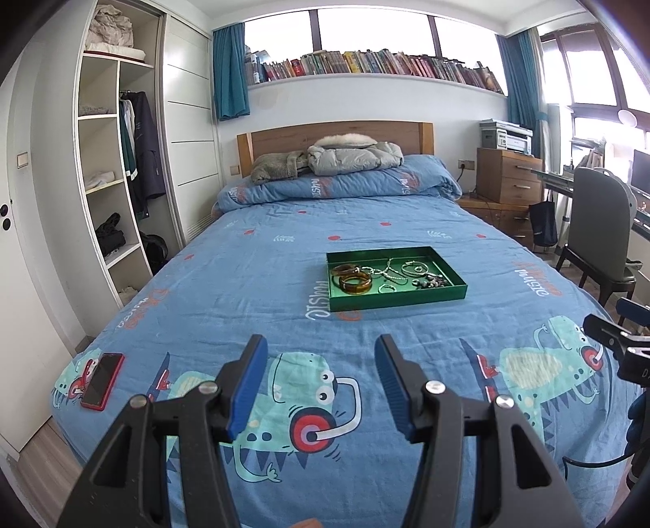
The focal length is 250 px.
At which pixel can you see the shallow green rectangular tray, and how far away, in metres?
(396,298), 0.475 metres

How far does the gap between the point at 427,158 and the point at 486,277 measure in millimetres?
1319

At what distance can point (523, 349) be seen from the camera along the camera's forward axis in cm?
32.4

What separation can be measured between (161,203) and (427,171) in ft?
5.685

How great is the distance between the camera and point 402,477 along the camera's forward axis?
0.685 ft

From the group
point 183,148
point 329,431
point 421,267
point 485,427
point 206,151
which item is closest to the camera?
point 485,427

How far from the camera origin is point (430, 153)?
168.7cm

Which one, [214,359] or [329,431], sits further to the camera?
[214,359]

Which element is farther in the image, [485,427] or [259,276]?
[259,276]

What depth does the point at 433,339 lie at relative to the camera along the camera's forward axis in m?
0.390

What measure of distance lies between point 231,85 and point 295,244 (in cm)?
170.9

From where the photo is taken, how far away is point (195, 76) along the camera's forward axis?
1.277m

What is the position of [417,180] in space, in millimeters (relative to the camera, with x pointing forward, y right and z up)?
(1389, 588, 579)

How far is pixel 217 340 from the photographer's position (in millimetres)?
442

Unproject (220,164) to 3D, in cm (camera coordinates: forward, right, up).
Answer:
(189.3, -87.7, 95.0)

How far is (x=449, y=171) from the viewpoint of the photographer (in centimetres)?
180.2

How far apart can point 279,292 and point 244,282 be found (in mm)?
120

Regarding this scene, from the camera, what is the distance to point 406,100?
1.560m
